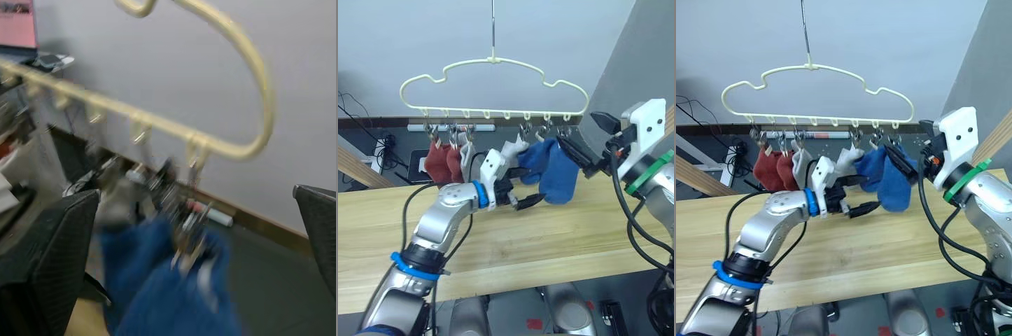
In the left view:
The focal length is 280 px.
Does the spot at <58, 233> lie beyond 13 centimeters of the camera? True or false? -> false
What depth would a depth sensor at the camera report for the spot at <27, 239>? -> about 7.0 centimeters
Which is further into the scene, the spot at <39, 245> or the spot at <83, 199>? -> the spot at <83, 199>
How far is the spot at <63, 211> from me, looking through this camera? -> about 7.9 centimeters
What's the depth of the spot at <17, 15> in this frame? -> about 106.3 centimeters
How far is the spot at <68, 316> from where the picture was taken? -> about 8.1 centimeters
